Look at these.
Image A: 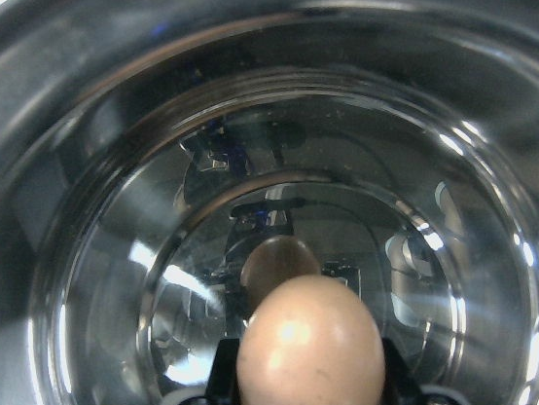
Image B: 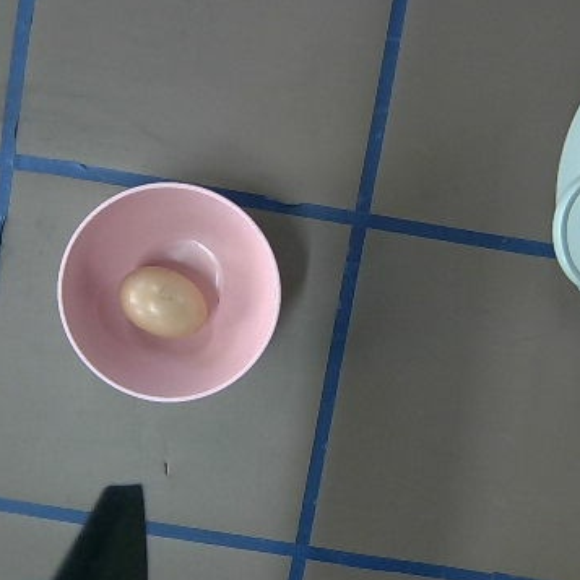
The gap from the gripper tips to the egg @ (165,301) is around 334mm.
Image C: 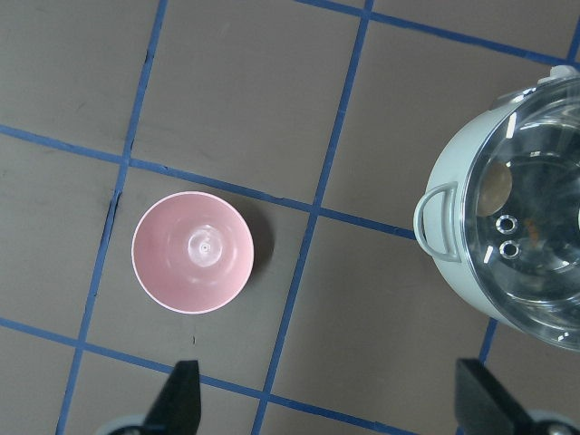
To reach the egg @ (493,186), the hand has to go right.
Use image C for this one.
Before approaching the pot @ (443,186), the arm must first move 125mm to the right and 63mm up.
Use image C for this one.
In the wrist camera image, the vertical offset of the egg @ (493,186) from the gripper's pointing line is 62mm up.
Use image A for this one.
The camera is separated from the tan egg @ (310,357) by 109mm.
